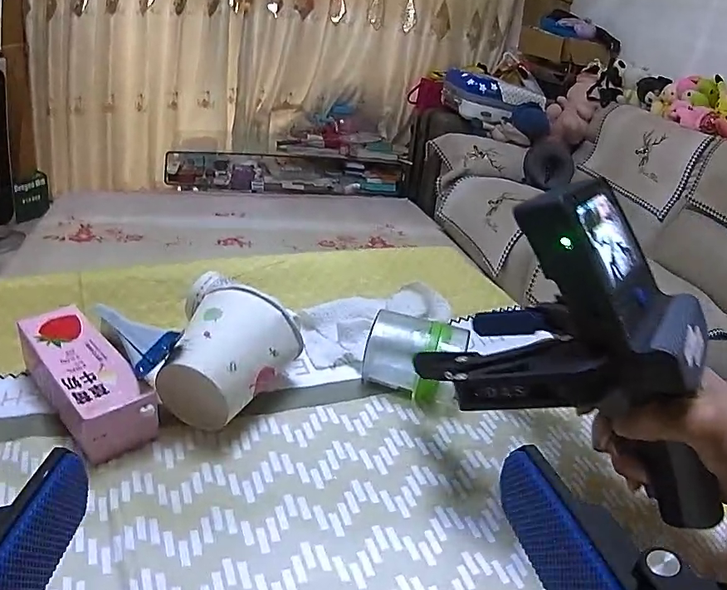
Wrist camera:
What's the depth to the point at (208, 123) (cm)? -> About 276.2 centimeters from the camera.
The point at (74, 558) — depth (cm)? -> Somewhere near 20.6 centimeters.
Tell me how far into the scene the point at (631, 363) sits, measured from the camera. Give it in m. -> The depth is 0.224 meters.
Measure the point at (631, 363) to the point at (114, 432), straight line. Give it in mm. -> That's roughly 285 millimeters.
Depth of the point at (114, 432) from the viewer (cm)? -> The camera is 26.7 centimeters from the point at (114, 432).
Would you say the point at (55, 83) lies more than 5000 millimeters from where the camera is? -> no
